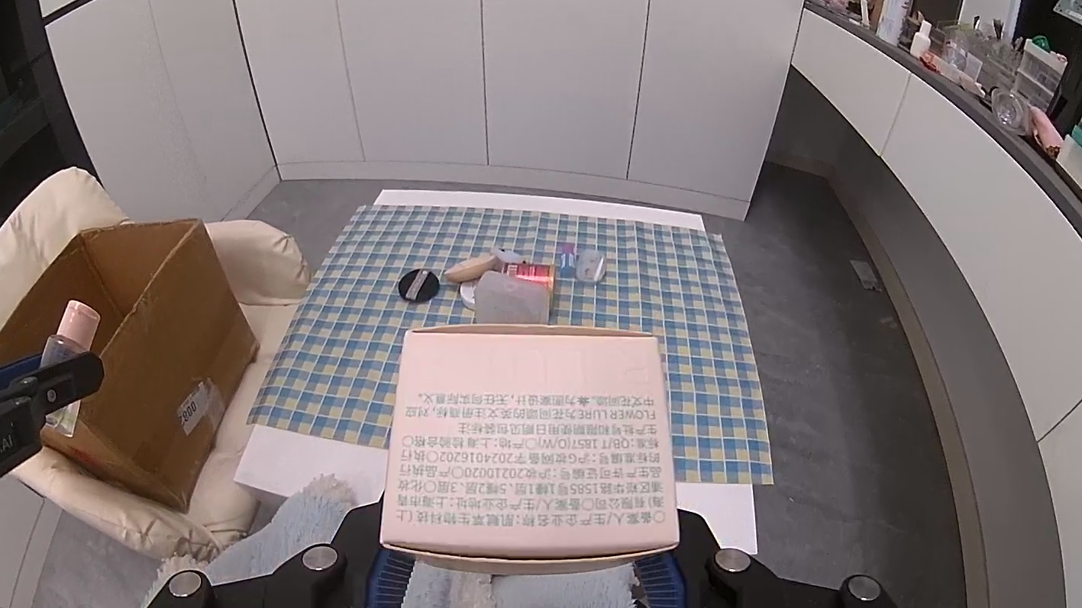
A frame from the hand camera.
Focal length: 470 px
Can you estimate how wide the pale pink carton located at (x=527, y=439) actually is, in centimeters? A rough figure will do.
Around 5 centimeters across.
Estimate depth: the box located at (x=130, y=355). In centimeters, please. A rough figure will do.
The depth is 35 centimeters.
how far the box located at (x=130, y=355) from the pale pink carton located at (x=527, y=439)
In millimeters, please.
Looks like 466 millimeters.
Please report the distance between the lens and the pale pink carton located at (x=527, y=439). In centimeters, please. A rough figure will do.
Approximately 8 centimeters.
